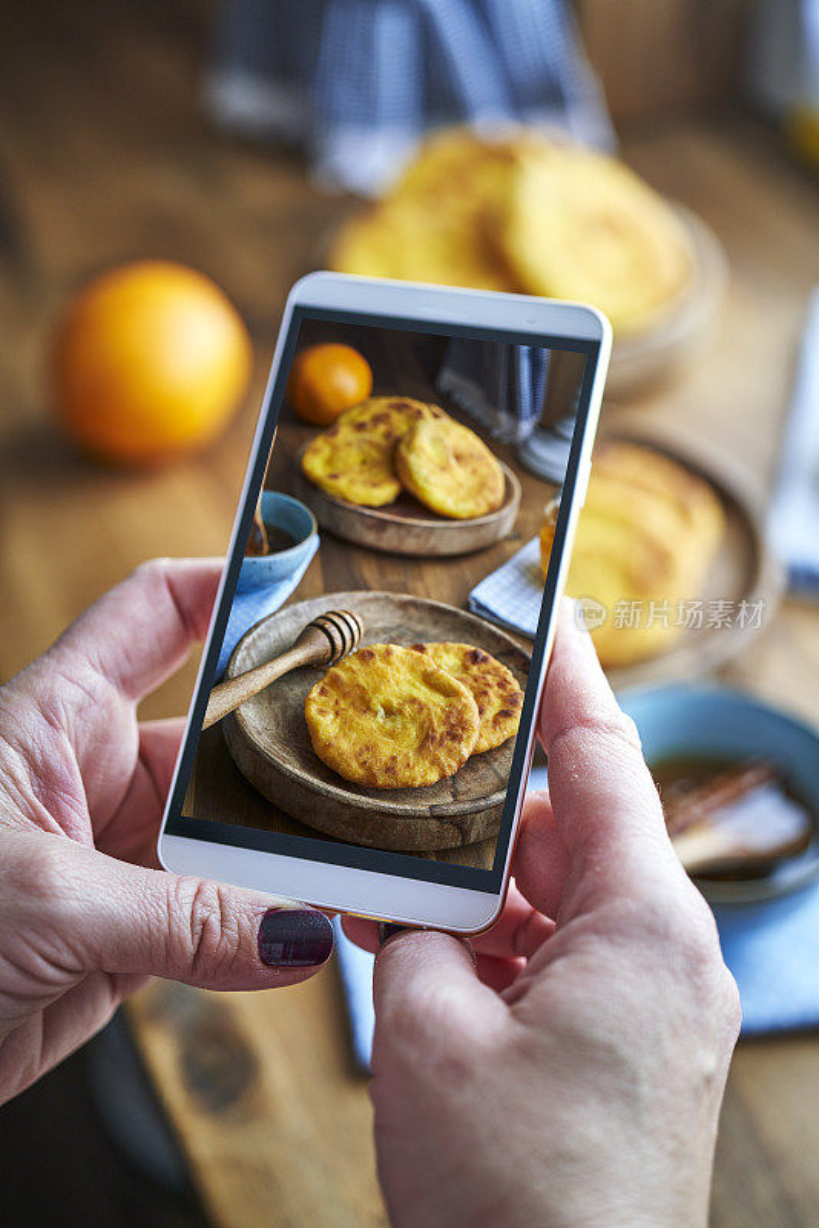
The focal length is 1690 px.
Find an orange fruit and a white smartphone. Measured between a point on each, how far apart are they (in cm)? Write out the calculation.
Orange fruit: at (149, 363), depth: about 66.6 cm
White smartphone: at (397, 596), depth: about 45.2 cm
Offset in the image plane: about 13.7 cm
Depth offset = 66.6 - 45.2 = 21.4 cm
Total distance = sqrt(offset in the image plane^2 + depth offset^2) = sqrt(13.7^2 + 21.4^2) = 25.4 cm
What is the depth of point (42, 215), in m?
0.855
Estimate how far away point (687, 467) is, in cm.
63.5
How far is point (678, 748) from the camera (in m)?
0.512
